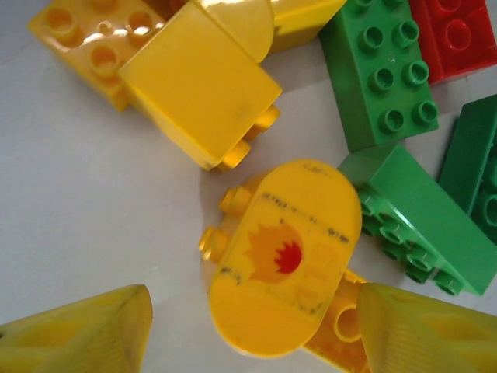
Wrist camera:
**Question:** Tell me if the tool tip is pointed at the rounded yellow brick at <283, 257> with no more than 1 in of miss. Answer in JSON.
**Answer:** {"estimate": true}

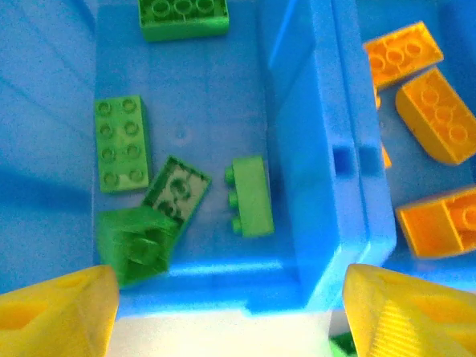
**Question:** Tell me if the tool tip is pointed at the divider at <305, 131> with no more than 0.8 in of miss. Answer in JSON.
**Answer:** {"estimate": false}

